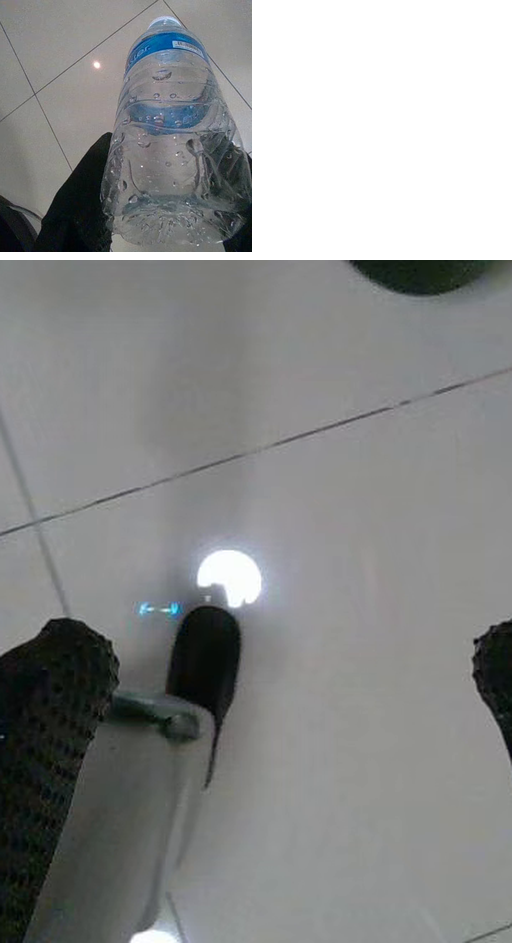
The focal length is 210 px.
Is pixel x=157, y=35 at a shallower depth than pixel x=41, y=105? -> yes
Measure pixel x=181, y=239 to pixel x=196, y=13, straight line. (Unit: inches) -> 28.0 inches
What is the distance between the camera and pixel x=181, y=239? (Unit: inches) -> 3.0 inches
Is pixel x=196, y=13 further away from the camera than pixel x=118, y=215? -> yes
Checking: how far is pixel x=168, y=109 from my camera right now? (Unit: inches) -> 3.6 inches
How far is pixel x=41, y=105 to pixel x=118, y=215? (Unit: inches) -> 31.0 inches
the camera and pixel x=251, y=17 more than 10 inches apart? -> yes
